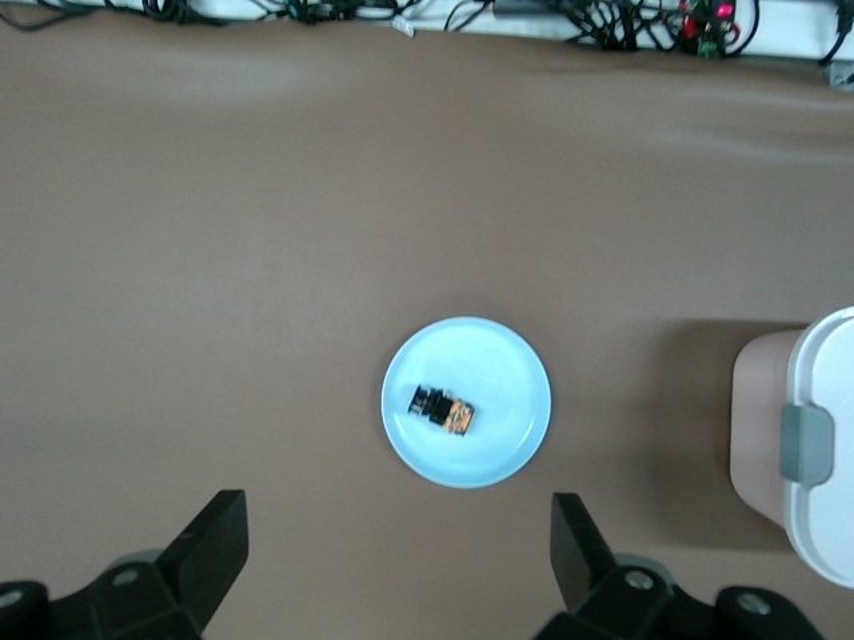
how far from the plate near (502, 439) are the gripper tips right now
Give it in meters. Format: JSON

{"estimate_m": 0.429}

